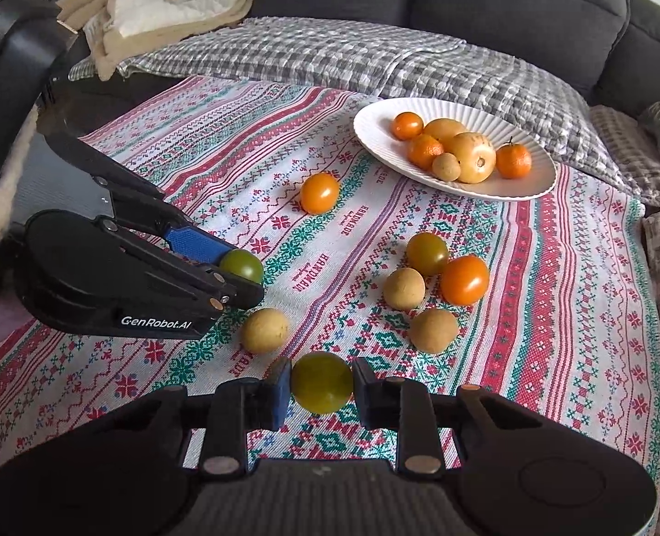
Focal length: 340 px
depth from camera for the yellow-green tomato @ x=321, y=383
[centimetres] A rough figure will do. Format: JSON
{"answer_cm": 13}

I need to know: is the spot at x=156, y=348 over 40 centimetres from the camera? Format: JSON
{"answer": false}

Seen from the camera, which is farther off, the spot at x=43, y=386 or the spot at x=187, y=108? Format: JSON
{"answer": "spot at x=187, y=108"}

Do you think the spot at x=157, y=144 or the spot at x=212, y=342 is closer to the camera? Format: JSON
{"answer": "spot at x=212, y=342"}

How far do you reckon the spot at x=212, y=342 is from the yellow-green tomato @ x=321, y=383, in centimetres? A rough figure will do. Format: JSON
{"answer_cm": 10}

Checking: how far is the spot at x=170, y=16 from my camera right now, in centimetres? A rough figure will do. Format: JSON
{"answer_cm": 88}

From where this photo was taken, how far away is the spot at x=107, y=306, in centimetres? A rough figure will do. Format: JSON
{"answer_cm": 9}

